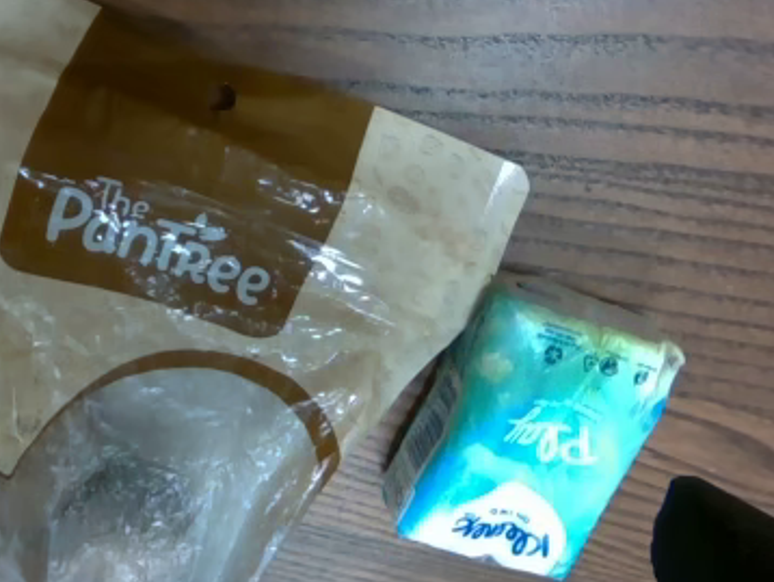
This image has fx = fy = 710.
distance gripper fingertips→the brown snack bag at (161, 301)?
~3.4 inches.
distance gripper fingertips→the small teal Kleenex pack at (539, 435)?
~4.0 inches.
